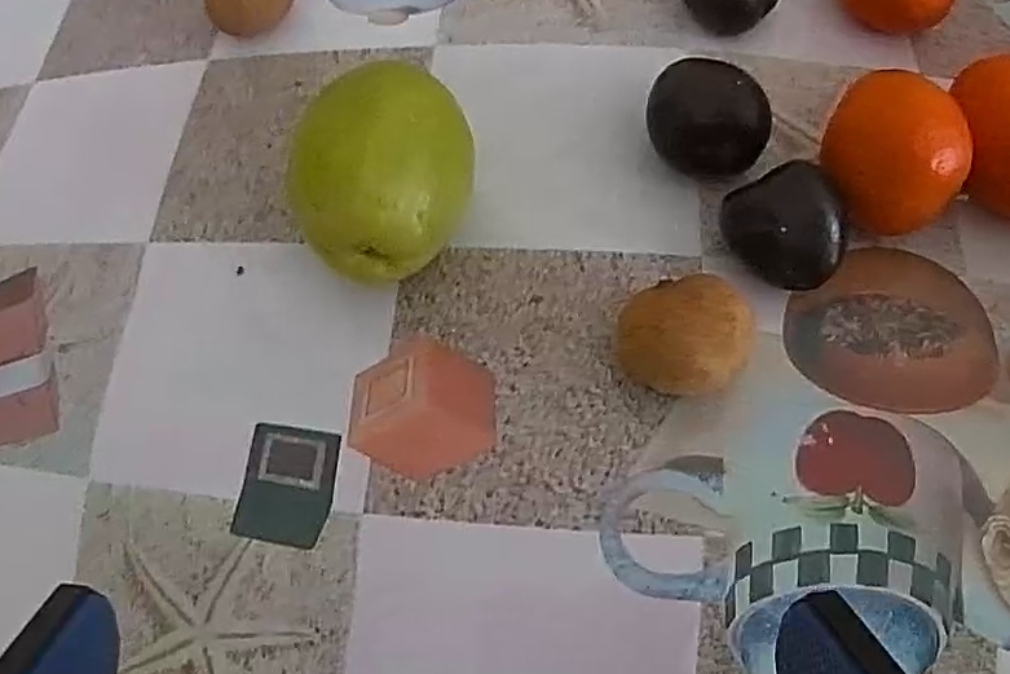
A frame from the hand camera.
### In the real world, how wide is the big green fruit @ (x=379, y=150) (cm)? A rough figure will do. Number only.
4

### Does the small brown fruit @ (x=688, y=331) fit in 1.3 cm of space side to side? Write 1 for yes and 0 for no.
0

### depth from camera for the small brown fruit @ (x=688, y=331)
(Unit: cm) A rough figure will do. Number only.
14

